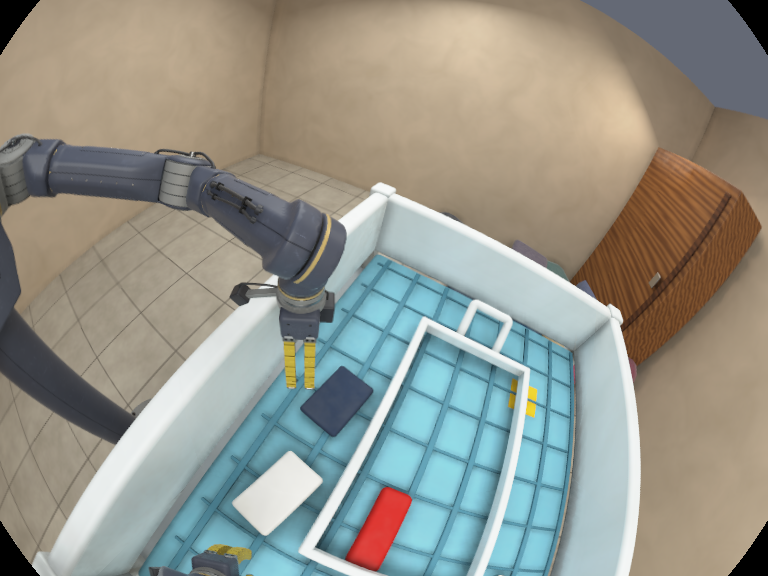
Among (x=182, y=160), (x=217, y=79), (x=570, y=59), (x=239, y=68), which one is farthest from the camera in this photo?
(x=239, y=68)

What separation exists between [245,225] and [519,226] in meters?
2.666

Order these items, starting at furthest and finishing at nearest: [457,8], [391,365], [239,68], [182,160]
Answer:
[239,68] → [457,8] → [391,365] → [182,160]

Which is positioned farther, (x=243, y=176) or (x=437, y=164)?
(x=243, y=176)

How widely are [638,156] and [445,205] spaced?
2.049 meters

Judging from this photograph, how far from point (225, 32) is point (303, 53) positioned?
0.918 meters

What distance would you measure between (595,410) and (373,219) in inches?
35.84

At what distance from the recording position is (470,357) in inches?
28.96

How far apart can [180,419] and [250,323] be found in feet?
0.673

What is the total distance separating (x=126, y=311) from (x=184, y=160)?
1.671 metres

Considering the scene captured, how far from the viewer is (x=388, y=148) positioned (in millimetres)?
2489

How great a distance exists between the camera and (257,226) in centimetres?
28.0

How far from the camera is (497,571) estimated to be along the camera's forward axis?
323 millimetres

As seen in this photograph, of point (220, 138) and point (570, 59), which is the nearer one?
point (570, 59)

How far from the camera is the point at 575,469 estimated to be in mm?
518

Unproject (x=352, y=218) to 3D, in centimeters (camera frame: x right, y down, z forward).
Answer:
(-8.3, -18.4, 69.8)

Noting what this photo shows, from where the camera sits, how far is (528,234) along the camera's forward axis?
2420mm

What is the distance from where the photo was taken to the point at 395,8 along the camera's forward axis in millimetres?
1504

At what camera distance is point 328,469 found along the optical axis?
458 mm

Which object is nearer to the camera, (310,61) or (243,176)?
(310,61)

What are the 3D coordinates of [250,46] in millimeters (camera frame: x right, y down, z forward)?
(-1486, -2688, 1887)

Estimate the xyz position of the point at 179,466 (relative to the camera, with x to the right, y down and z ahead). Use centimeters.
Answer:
(-36.7, 32.0, 31.0)

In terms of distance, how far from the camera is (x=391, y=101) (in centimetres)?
215.9
